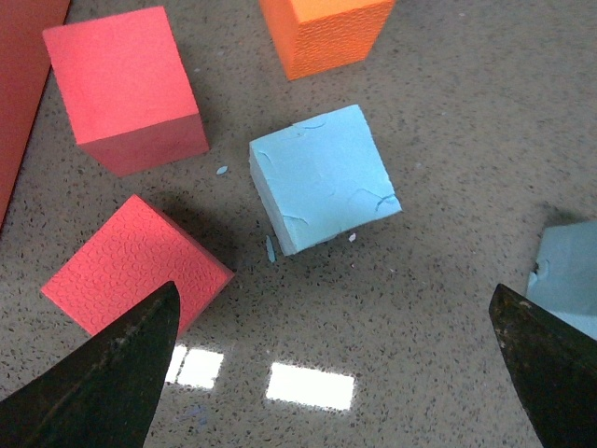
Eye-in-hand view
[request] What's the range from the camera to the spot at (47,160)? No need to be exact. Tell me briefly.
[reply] Roughly 9in from the viewpoint.
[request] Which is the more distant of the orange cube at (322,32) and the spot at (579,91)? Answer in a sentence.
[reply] The spot at (579,91) is the more distant one.
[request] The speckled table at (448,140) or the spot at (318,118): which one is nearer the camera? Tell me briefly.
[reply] Should be the spot at (318,118).
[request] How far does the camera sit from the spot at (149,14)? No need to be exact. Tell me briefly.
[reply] Maybe 7in.
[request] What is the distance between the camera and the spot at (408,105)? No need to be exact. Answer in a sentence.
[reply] The spot at (408,105) sits about 10in away.
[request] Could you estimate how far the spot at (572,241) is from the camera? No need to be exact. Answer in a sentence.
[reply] It's roughly 9in from the lens.
